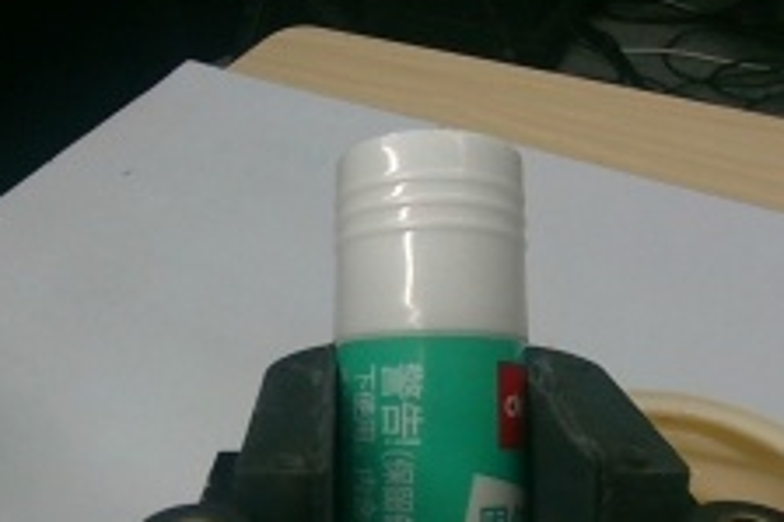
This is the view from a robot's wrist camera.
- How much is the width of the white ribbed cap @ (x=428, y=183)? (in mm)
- about 20 mm
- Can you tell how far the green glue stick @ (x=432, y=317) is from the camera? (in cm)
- about 7.8 cm
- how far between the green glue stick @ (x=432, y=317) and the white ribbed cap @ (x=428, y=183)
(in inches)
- about 0.6 in
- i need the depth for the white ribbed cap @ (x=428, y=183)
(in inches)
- about 3.1 in
